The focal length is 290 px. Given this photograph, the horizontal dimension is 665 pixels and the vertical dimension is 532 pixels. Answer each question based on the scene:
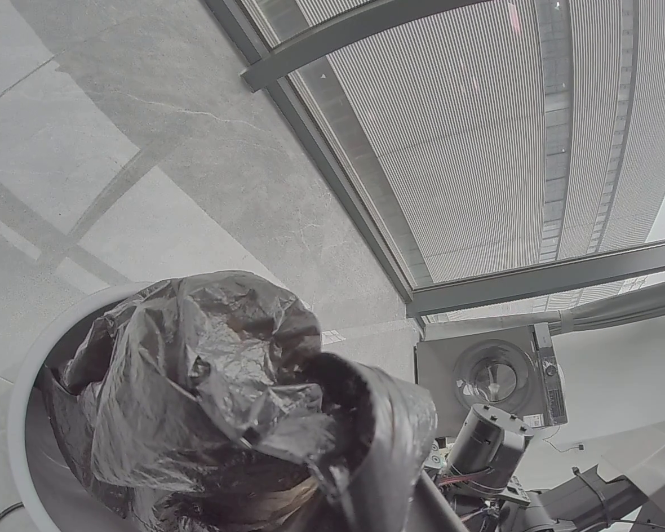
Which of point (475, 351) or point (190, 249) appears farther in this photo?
point (475, 351)

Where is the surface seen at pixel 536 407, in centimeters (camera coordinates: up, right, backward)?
(-69.4, 99.0, -111.6)

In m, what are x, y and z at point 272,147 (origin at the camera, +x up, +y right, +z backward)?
(0.311, -0.161, -0.742)

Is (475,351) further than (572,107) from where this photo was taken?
Yes

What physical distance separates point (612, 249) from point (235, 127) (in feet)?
5.67

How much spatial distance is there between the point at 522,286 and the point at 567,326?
48.9cm

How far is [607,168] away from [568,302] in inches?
38.62

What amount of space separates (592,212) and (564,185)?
0.828ft

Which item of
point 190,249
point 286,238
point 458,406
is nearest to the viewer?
point 190,249

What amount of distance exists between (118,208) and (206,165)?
0.21 m

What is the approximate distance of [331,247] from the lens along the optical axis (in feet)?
3.06

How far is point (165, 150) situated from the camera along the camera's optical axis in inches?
18.49

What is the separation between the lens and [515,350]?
1.30 metres

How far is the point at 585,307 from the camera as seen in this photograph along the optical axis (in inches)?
53.44

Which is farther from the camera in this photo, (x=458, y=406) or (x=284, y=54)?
(x=458, y=406)

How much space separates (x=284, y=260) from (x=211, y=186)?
0.807 ft

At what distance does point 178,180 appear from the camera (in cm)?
48.7

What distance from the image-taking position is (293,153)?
2.704ft

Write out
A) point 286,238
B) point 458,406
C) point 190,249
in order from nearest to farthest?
point 190,249 → point 286,238 → point 458,406

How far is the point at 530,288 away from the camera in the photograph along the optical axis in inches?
50.74

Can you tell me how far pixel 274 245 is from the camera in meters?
0.69

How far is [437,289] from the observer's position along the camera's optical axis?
4.981ft

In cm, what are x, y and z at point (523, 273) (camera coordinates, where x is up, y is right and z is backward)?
(-2.4, 99.3, -132.2)
